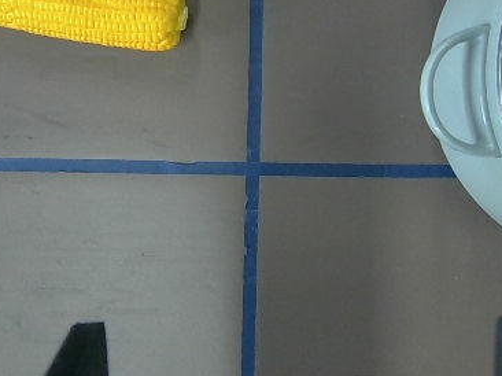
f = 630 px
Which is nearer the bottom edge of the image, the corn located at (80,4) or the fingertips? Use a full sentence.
The fingertips are nearer the bottom of the image than the corn located at (80,4).
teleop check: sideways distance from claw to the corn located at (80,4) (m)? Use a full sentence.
To be in line with the corn located at (80,4), the fingertips should slide 0.121 m left.
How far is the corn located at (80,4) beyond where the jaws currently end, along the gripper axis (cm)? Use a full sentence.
The forward offset of the corn located at (80,4) from the gripper's fingertips along the tool axis is 26.6 cm.
